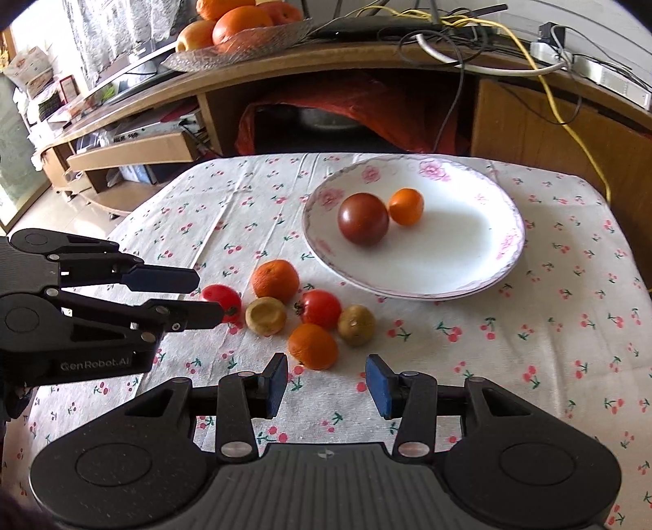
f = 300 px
Operator: To put the flowered plate at pixel (505, 260) where the small orange at pixel (405, 207) is, should it go right or left in the photo?
Robot: Left.
Operator: Quick check: is the small orange at pixel (405, 207) more than 2 inches wide?
Robot: No.
Operator: in the frame, does the flowered plate at pixel (505, 260) sit left or right of the dark tomato at pixel (363, 219)?
Robot: Right.
Operator: Which side of the image would the red tomato at pixel (321, 308) move toward on its way to the flowered plate at pixel (505, 260), the left or the right?
Robot: Right.
